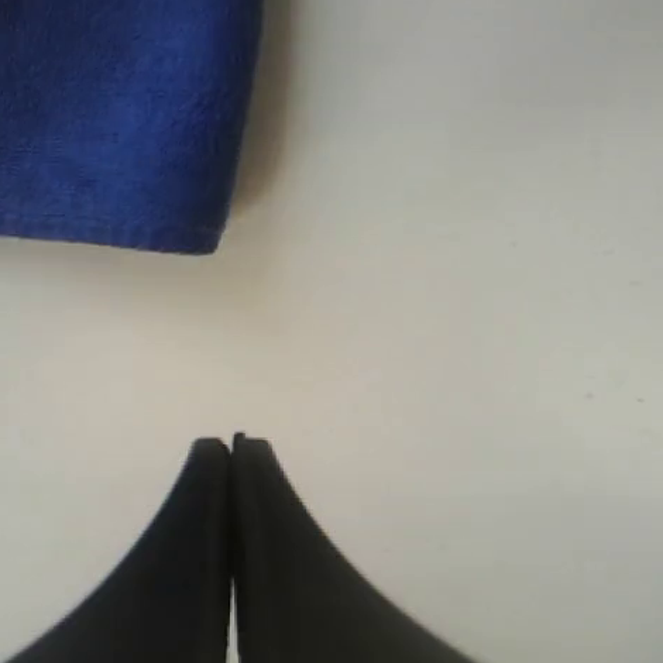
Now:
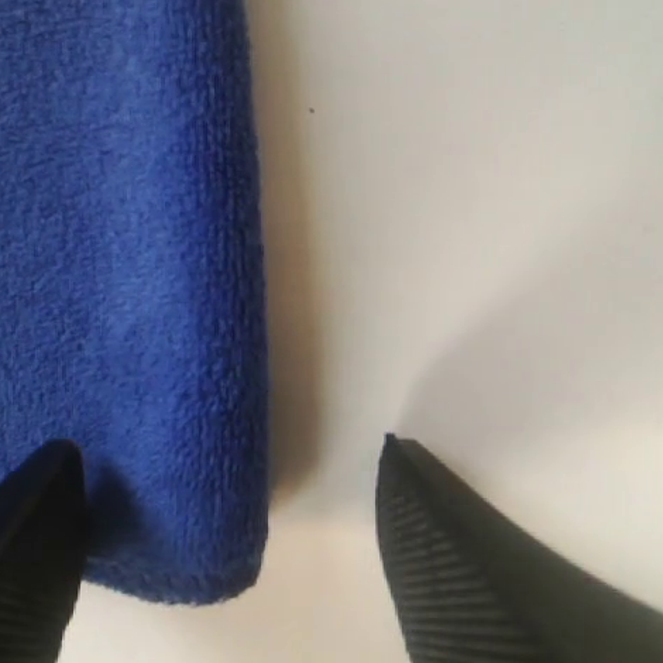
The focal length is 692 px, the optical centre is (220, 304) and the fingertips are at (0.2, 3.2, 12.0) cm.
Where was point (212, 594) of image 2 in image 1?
[178, 245]
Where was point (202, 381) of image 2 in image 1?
[213, 95]
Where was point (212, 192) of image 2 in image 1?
out of view
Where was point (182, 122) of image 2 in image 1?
out of view
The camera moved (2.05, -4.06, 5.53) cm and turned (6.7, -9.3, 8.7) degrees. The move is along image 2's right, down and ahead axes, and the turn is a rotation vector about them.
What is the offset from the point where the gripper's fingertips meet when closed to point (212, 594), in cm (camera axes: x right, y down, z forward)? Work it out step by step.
Same point in image 1: (178, 245)
Lens distortion: small
Without the rotation = (178, 245) rotated by (-6.7, 9.3, -8.7) degrees = (288, 324)
Parallax in y = 324 − 594 = -270 px
Pixels from centre = 324 − 304 = 20 px
Depth = (focal length × move down − pixels from centre × move ahead) / parallax = (692 × (-4.06) − 20 × 5.53) / (-270) = (-2809.52 − 110.6) / (-270) = -2920.12 / (-270) = 10.8 cm
Right of the camera = (x − centre x) × depth / focal length = (212 − 220) × 10.8 / 692 = -0.1 cm
Down from the camera = (y − centre y) × depth / focal length = (594 − 304) × 10.8 / 692 = 4.5 cm
Offset = (right, down, depth) − fingertips = (-0.1, 4.5, 10.8) − (0.2, 3.2, 12.0) = (-0.3, 1.3, -1.2) cm
Between the fingers? yes
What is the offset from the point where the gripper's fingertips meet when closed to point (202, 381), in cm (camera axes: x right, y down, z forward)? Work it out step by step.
Same point in image 1: (213, 95)
Lens distortion: small
Without the rotation = (213, 95) rotated by (-6.7, 9.3, -8.7) degrees = (299, 174)
Parallax in y = 174 − 381 = -207 px
Pixels from centre = 174 − 304 = -130 px
Depth = (focal length × move down − pixels from centre × move ahead) / parallax = (692 × (-4.06) − (-130) × 5.53) / (-207) = (-2809.52 − (-718.9)) / (-207) = -2090.62 / (-207) = 10.1 cm
Right of the camera = (x − centre x) × depth / focal length = (202 − 220) × 10.1 / 692 = -0.3 cm
Down from the camera = (y − centre y) × depth / focal length = (381 − 304) × 10.1 / 692 = 1.1 cm
Offset = (right, down, depth) − fingertips = (-0.3, 1.1, 10.1) − (0.2, 3.2, 12.0) = (-0.5, -2.1, -1.9) cm
Between the fingers? no
